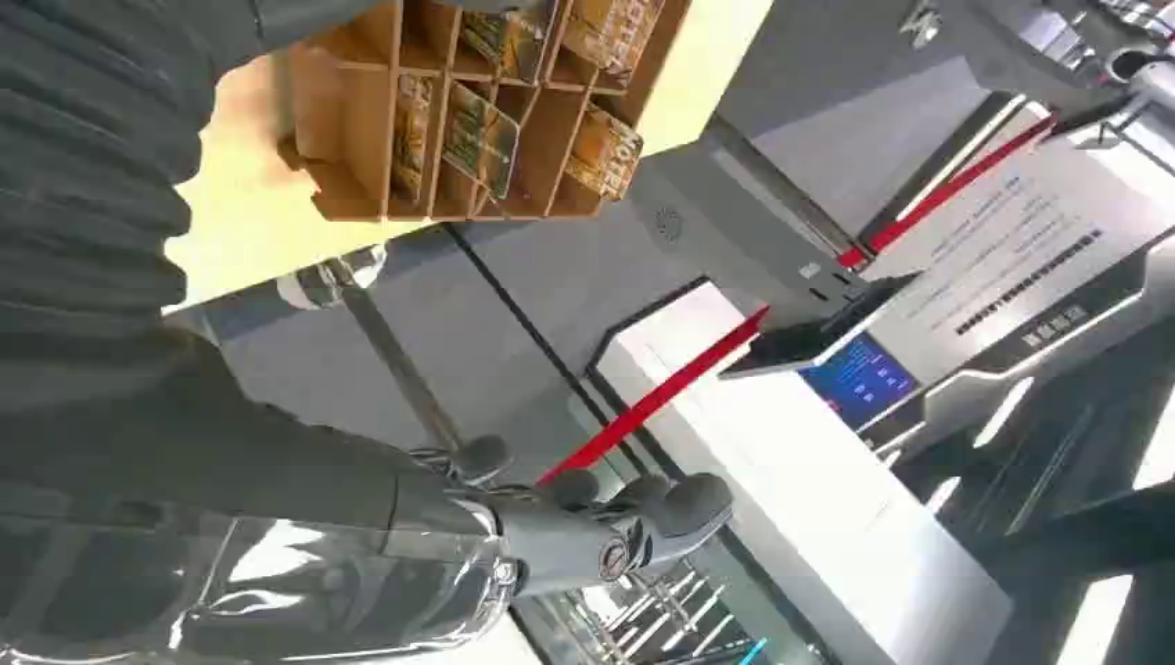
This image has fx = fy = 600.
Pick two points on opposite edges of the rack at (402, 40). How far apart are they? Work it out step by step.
Actual size ≈ 20.4 cm
Edges: (294, 110), (643, 110)
Size in pixels = 643 - 294 = 349 px
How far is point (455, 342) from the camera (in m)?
2.482
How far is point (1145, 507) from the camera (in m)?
3.306
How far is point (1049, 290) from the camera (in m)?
5.138
